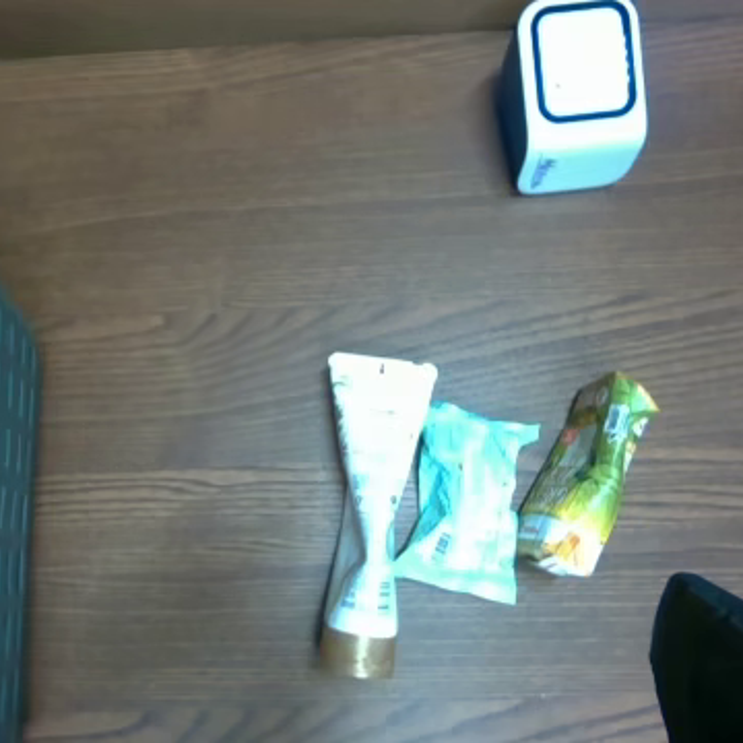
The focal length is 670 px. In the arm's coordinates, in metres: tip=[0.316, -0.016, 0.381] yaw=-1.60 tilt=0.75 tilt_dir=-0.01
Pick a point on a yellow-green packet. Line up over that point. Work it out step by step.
Yellow-green packet: at (572, 498)
Going straight down, the gripper lands at: (296, 583)
Gap right in the image: about 0.174 m
Gap up in the image: about 0.054 m
Image right, in the arm's axes = (cos(yaw), sin(yaw)) = (cos(-1.60), sin(-1.60)) = (-0.029, -1.000)
Image up, in the arm's axes = (-sin(yaw), cos(yaw)) = (1.000, -0.029)
Move = gap right * image right + gap up * image up = 0.174 * (-0.029, -1.000) + 0.054 * (1.000, -0.029) = (0.049, -0.176) m
New position = tip + move = (0.316, -0.016) + (0.049, -0.176) = (0.365, -0.192) m
Length of the move = sqrt(0.049^2 + (-0.176)^2) = 0.183 m
Lined up before the move (within 0.02 m)? 0.183 >= 0.02, so no
